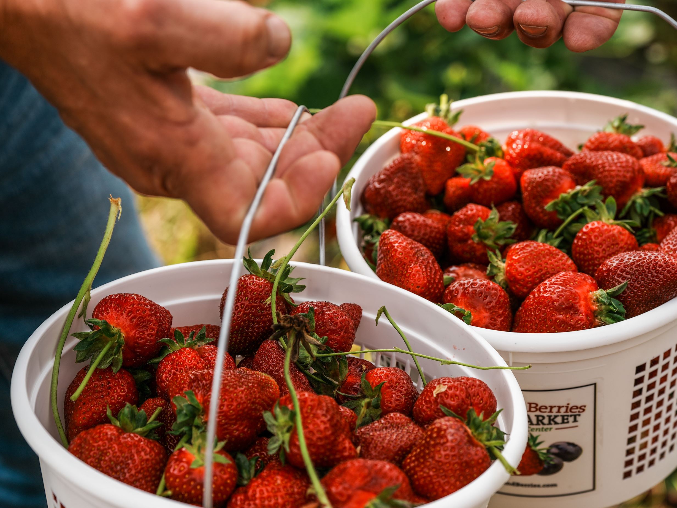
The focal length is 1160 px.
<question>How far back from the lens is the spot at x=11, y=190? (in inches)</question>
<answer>The spot at x=11, y=190 has a depth from the camera of 28.3 in.</answer>
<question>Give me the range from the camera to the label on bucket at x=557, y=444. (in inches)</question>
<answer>From the lens, the label on bucket at x=557, y=444 is about 23.6 in away.</answer>
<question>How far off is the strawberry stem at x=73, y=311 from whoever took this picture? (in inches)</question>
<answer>Relative to the camera, the strawberry stem at x=73, y=311 sits at a depth of 21.0 in.</answer>
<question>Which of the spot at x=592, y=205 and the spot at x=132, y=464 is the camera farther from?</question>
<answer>Seen from the camera, of the spot at x=592, y=205 and the spot at x=132, y=464 the further one is the spot at x=592, y=205.</answer>
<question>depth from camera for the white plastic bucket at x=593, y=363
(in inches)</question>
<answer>The distance from the camera to the white plastic bucket at x=593, y=363 is 22.4 in.</answer>
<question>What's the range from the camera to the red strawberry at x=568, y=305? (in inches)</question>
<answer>From where the picture was taken, the red strawberry at x=568, y=305 is about 22.6 in away.</answer>
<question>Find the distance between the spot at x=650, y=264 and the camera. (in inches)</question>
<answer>The distance from the camera to the spot at x=650, y=264 is 22.7 in.</answer>
